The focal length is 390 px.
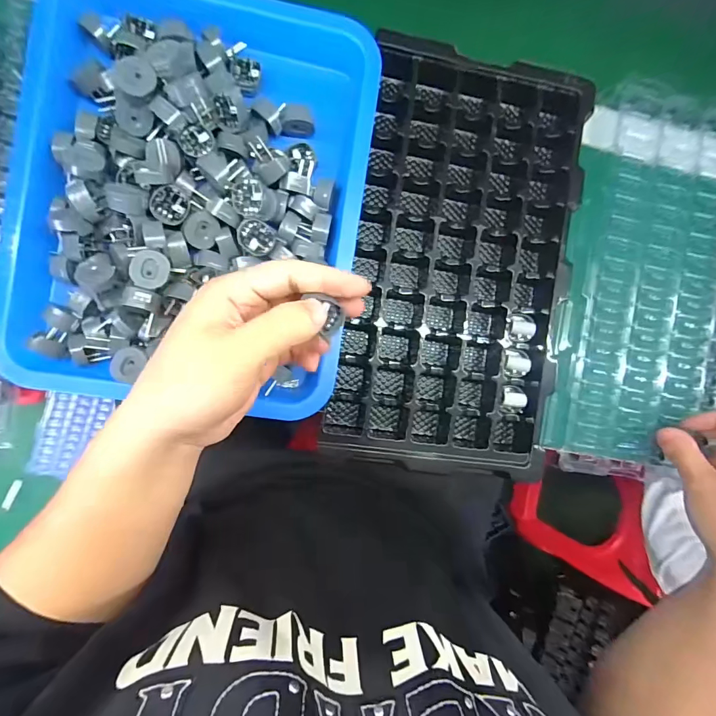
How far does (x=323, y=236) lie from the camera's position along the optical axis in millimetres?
322

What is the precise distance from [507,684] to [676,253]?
39.9 cm

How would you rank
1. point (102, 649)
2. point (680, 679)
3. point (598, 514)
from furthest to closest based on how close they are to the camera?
point (598, 514) → point (680, 679) → point (102, 649)

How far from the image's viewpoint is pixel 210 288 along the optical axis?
0.219 metres

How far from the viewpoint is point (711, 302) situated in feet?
1.240

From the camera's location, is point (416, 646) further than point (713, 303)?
No

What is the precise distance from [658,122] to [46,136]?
0.525 metres

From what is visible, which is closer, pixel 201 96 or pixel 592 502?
pixel 201 96

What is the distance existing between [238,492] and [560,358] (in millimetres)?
355

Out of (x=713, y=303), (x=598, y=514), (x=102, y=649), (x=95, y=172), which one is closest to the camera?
(x=102, y=649)

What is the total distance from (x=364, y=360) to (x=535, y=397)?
0.513 feet

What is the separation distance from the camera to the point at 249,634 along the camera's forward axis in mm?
218

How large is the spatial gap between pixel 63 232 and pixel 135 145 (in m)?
0.086

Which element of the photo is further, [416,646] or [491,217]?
[491,217]

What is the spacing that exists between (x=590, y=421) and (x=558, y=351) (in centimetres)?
7.4

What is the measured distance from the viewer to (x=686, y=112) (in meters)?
0.364

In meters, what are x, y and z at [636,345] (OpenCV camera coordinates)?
(0.267, -0.012, 0.373)

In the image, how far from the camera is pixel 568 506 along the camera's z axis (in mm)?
1290

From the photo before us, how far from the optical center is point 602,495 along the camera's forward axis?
1138 mm

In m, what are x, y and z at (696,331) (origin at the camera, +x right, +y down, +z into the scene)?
(0.330, -0.026, 0.379)

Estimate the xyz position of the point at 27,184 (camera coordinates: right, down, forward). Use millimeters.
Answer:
(-249, -131, 294)

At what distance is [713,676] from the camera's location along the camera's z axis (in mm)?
308

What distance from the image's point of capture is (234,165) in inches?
12.07
